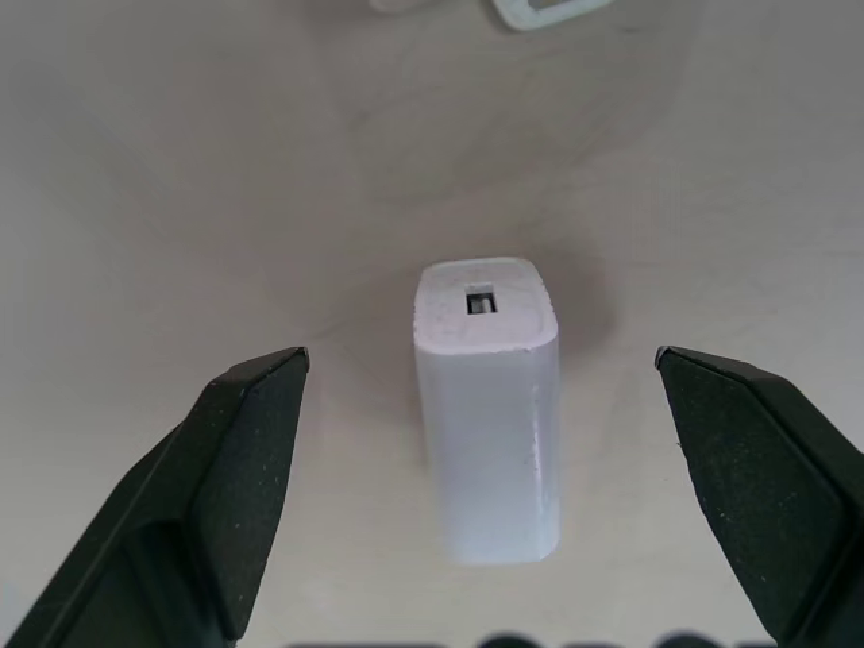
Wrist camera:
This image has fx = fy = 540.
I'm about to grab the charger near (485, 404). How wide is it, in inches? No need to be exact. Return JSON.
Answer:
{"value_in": 1}
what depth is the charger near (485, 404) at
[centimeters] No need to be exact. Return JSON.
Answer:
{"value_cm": 9}
